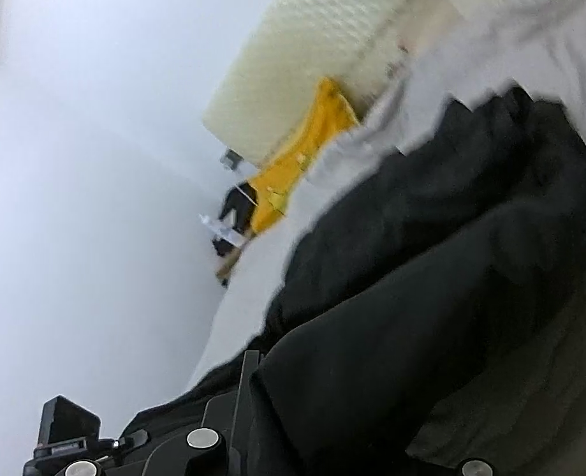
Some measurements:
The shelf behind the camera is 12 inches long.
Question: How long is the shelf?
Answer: 12 inches

Question: Of the spot at pixel x=267, y=286 and the spot at pixel x=222, y=265, is the latter farther from the camera? Return a boolean.
Answer: True

Question: what depth is the cream headboard at x=337, y=13 at
(Unit: centimetres)
Answer: In camera coordinates, the cream headboard at x=337, y=13 has a depth of 115 cm.

Question: What depth would a depth sensor at the camera report for the spot at pixel x=39, y=403, in centimetres?
Answer: The spot at pixel x=39, y=403 is at a depth of 117 cm.

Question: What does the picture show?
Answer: A tilted close view of black fabric on a pale grey cloth surface, with a yellow item and a cream panel behind it.

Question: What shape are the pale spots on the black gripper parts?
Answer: Round

Question: Can you tell me which is farther away, the spot at pixel x=187, y=216 or the spot at pixel x=151, y=54?
Answer: For the spot at pixel x=187, y=216 versus the spot at pixel x=151, y=54, the deeper object is the spot at pixel x=187, y=216.

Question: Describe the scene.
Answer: The view is tilted, with a large piece of black fabric lying across a pale grey cloth surface. Farther back there is a yellow item, some small dark things and a cream textured panel, next to a plain pale wall. Black gripper parts show along the bottom edge.

